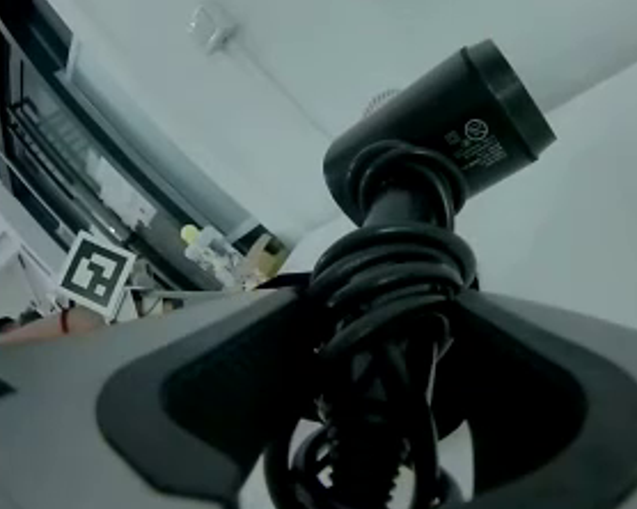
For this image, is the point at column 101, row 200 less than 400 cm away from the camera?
Yes.
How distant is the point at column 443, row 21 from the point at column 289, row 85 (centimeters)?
About 33.6 cm.
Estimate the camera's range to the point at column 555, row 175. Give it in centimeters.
About 32.1 cm.
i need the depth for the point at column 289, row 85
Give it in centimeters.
About 64.4 cm.
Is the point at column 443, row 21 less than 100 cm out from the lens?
Yes.
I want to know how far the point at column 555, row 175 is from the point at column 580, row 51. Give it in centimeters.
About 27.0 cm.
